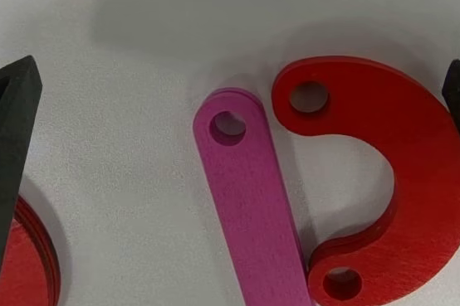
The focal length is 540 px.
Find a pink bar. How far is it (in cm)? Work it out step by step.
Position in the image: (257, 223)
Opposite edges: (229, 251), (297, 232)
Size in the image = √((297 - 229)² + (251 - 232)²) = 71 px
Physical size ≈ 1.9 cm
Distance from the camera = focal length · physical size / size in the image = 540 · 1.9 / 71 = 14.5 cm
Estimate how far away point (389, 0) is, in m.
0.126
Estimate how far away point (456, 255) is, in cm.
14.1
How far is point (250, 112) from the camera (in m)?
0.133
